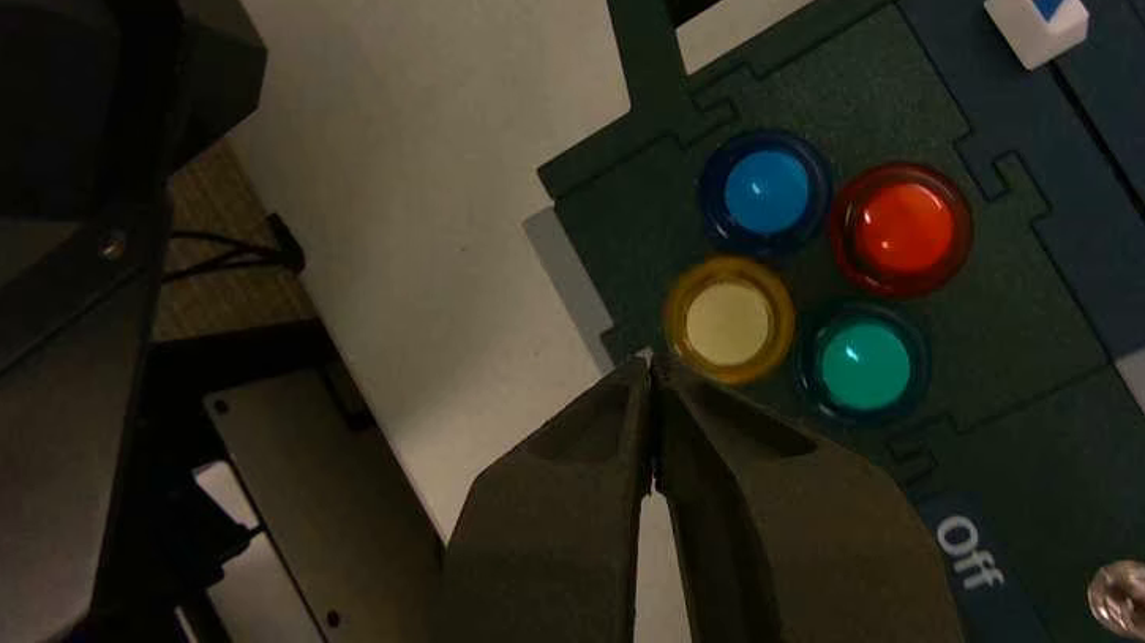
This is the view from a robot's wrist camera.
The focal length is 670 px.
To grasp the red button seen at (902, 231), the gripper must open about 3 centimetres.
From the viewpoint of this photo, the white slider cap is 14 centimetres away.
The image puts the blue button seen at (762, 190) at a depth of 16 centimetres.
